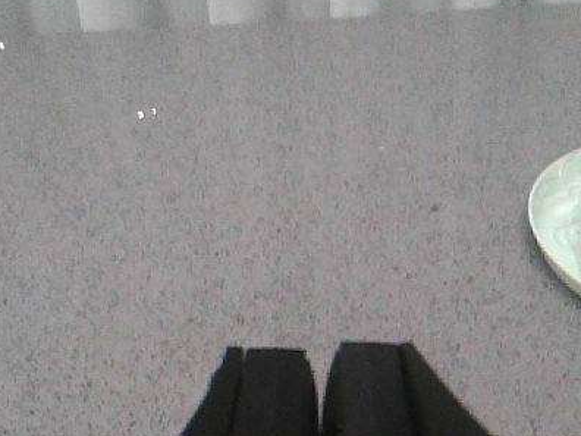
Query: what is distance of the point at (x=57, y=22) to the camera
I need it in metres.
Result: 0.780 metres
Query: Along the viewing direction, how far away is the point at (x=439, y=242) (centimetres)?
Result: 45.3 centimetres
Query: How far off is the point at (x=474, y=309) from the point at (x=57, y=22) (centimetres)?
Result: 57.3 centimetres
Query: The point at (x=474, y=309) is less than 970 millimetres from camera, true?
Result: yes
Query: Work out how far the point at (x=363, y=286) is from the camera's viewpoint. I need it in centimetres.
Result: 42.7 centimetres
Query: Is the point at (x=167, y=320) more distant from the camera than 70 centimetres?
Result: no
